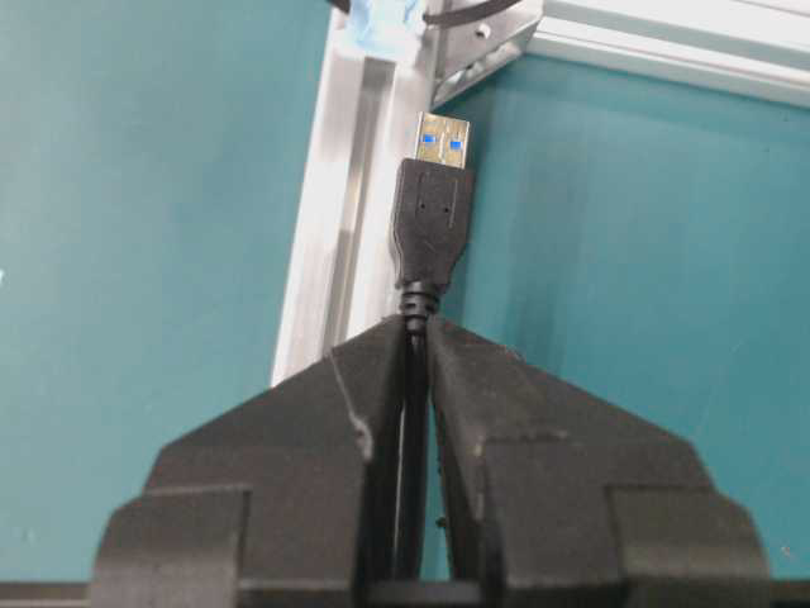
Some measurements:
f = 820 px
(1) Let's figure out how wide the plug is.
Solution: 0.015 metres
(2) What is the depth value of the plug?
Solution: 0.163 metres
